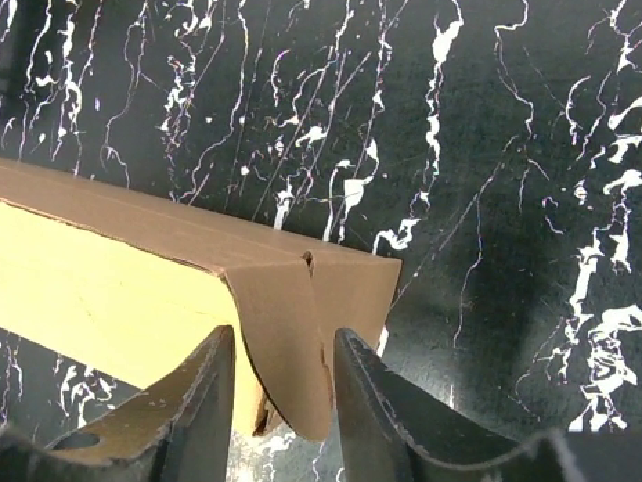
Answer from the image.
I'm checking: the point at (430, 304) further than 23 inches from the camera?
no
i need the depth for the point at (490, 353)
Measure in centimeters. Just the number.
32.6
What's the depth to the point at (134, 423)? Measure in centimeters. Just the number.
7.9
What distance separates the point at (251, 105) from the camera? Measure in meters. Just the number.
0.385
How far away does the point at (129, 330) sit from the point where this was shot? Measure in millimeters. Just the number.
182
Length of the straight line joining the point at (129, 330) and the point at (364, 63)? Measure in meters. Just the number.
0.253
